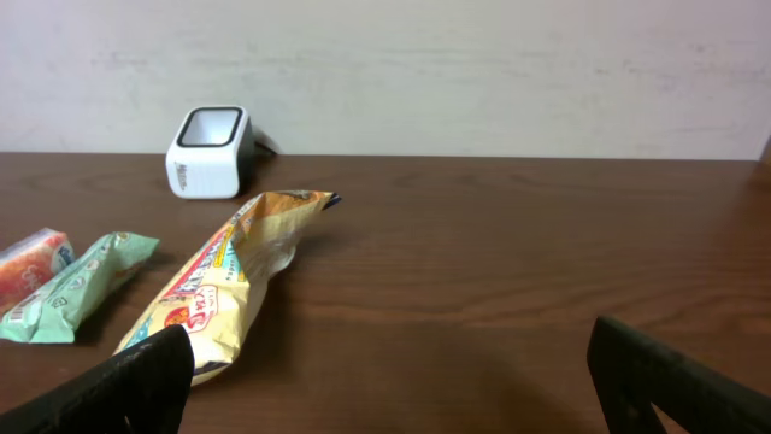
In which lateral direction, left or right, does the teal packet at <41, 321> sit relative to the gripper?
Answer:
left
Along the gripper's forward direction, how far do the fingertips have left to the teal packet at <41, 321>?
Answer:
6.1 in
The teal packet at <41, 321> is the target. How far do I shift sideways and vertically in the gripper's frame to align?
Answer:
left: 9.9 in, down: 4.7 in
